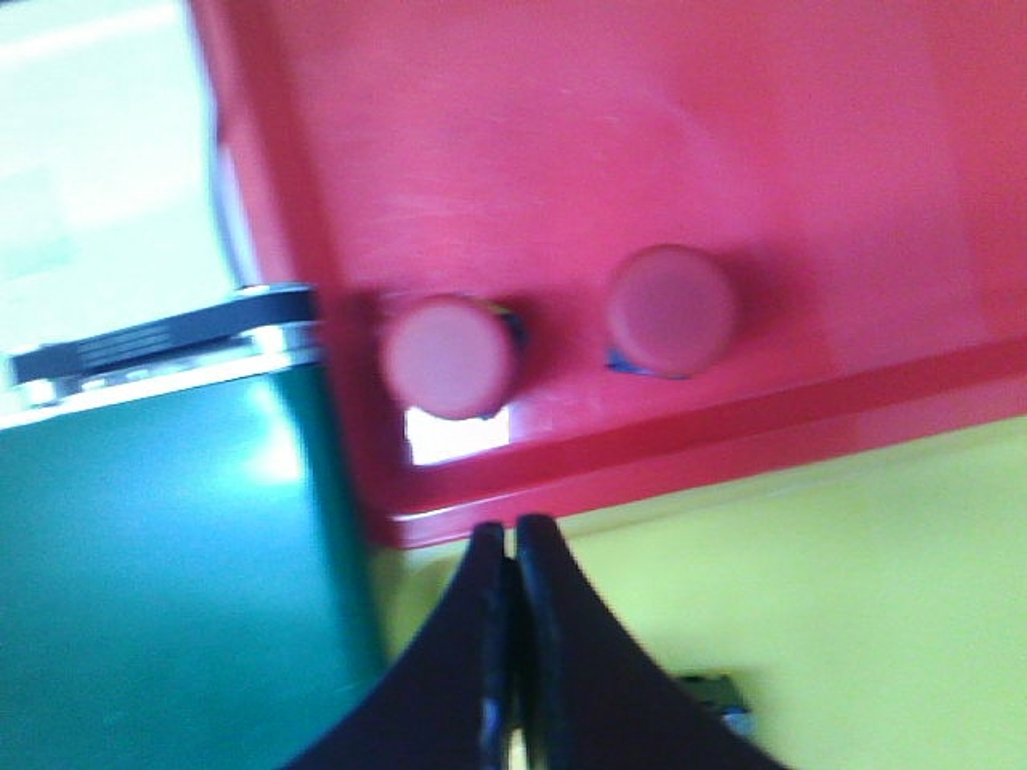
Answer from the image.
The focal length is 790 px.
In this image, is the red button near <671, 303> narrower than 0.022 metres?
No.

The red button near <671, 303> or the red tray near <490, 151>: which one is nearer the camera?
red button

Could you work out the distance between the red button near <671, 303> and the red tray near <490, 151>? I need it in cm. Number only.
11.4

